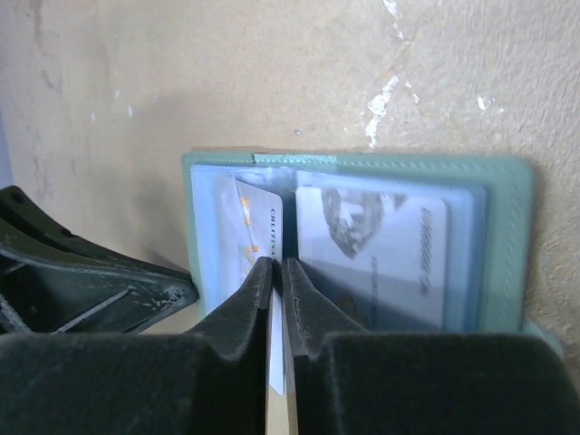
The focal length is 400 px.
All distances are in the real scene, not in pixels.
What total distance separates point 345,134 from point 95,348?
0.114 meters

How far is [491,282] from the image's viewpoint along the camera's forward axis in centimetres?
10.5

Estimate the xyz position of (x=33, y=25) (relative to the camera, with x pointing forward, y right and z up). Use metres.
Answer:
(0.379, -0.252, 0.188)

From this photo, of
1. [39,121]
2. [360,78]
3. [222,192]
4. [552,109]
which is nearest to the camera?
[552,109]

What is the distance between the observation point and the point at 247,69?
0.164m

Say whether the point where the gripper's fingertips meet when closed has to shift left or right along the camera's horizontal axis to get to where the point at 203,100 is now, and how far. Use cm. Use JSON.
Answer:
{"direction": "left", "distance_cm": 3.7}

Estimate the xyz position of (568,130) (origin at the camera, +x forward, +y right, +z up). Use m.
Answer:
(0.090, 0.063, 0.020)

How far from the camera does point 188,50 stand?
0.635 ft

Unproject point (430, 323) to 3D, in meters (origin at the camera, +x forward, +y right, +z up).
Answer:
(0.114, 0.041, -0.031)

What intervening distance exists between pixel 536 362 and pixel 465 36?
0.094 m

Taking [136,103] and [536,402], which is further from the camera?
[136,103]

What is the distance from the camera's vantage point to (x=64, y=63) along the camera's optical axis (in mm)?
330

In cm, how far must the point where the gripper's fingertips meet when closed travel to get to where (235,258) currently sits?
3.2

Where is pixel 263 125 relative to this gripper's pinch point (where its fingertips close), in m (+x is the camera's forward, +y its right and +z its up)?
(0.014, -0.006, 0.056)

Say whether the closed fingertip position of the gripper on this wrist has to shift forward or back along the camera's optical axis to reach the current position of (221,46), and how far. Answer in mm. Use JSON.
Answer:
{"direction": "forward", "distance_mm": 25}

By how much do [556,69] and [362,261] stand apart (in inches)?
2.75

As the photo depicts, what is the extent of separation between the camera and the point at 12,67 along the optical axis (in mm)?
477

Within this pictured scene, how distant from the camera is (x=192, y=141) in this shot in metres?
0.204

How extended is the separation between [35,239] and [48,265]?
0.018m

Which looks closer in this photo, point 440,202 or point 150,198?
point 440,202

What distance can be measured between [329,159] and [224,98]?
0.068 m

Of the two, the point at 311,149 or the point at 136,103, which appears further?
the point at 136,103

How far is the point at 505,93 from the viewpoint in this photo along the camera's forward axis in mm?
97

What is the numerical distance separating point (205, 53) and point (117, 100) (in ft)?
0.369

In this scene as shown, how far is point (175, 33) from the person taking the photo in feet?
0.653

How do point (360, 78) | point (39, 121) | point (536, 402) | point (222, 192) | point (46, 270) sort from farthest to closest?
point (39, 121), point (46, 270), point (222, 192), point (360, 78), point (536, 402)

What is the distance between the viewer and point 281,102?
0.153 meters
